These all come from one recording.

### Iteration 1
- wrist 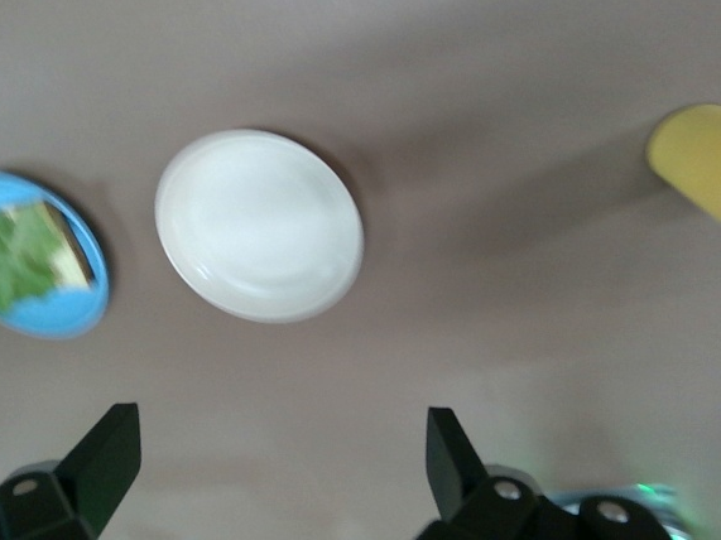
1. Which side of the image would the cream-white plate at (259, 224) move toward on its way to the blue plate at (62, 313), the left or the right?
left

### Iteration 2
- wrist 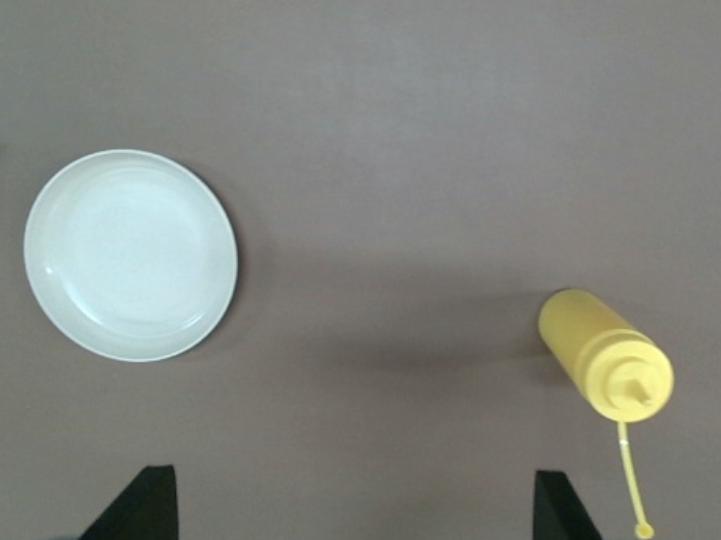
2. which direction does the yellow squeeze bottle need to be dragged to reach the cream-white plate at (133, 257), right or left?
left
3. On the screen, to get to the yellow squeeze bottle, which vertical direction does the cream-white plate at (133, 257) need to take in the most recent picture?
down
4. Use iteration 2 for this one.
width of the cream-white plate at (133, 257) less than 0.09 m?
no
